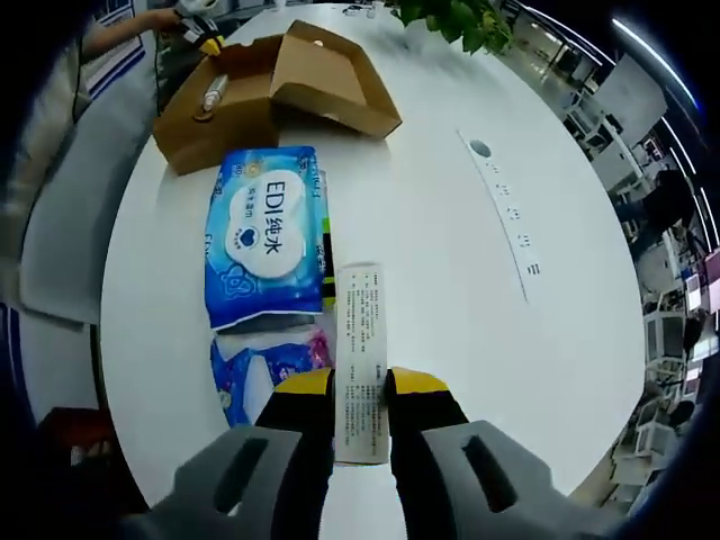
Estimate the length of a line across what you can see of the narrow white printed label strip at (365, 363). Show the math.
True size ≈ 2.5 cm
Edge pixels: (336, 363), (386, 363)
Apparent size = 386 − 336 = 50 px
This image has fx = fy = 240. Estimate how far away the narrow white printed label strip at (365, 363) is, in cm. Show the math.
Depth = focal length × true size / apparent size = 240 × 2.5 / 50 = 12.0 cm
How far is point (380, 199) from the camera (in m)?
0.261
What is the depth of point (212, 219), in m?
0.195
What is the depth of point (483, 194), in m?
0.288
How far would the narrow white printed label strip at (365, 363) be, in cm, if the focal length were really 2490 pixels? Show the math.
Depth = focal length × true size / apparent size = 2490 × 2.5 / 50 = 124.5 cm
